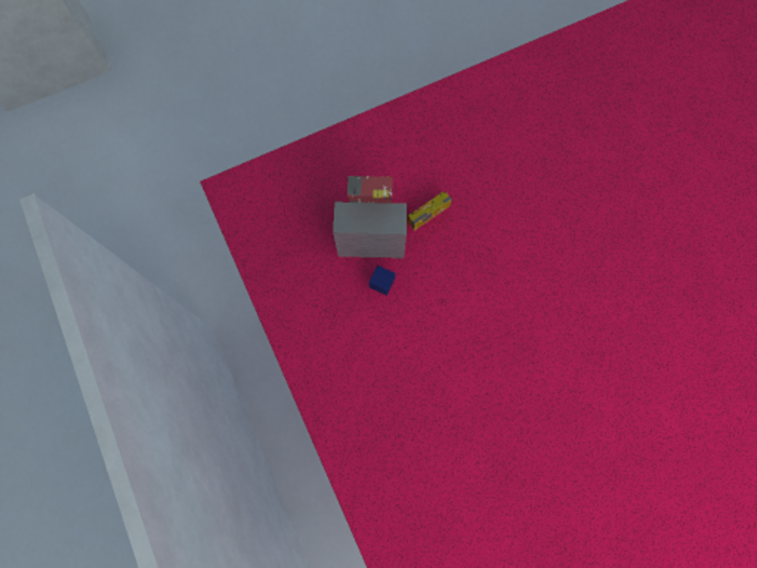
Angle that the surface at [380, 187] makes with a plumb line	76 deg
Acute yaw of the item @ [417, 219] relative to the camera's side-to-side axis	36 deg
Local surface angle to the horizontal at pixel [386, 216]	0 deg
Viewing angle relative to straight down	17 deg
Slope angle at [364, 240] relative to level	89 deg
